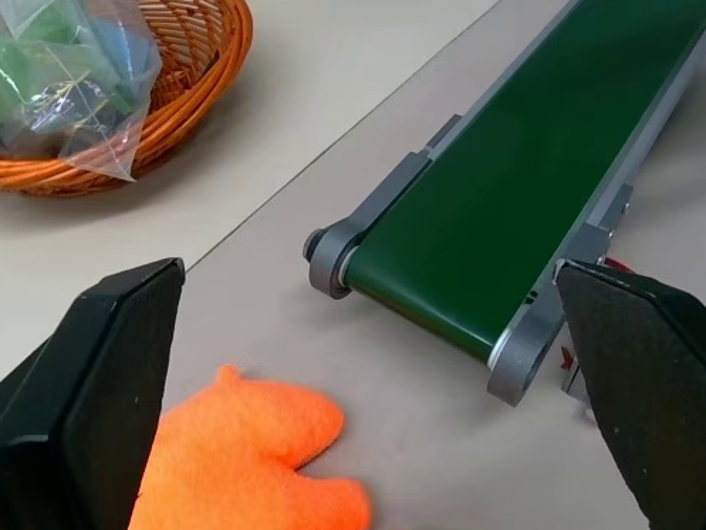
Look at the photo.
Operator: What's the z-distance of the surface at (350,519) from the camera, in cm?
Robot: It's 24.6 centimeters away.
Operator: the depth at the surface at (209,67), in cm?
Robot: Looks like 44.4 centimeters.
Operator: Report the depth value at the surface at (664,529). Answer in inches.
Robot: About 3.0 inches from the camera.
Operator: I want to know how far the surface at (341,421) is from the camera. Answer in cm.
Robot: Maybe 27.9 centimeters.
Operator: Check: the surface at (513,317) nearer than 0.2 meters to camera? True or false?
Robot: False
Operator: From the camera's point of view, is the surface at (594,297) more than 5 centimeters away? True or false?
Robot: True
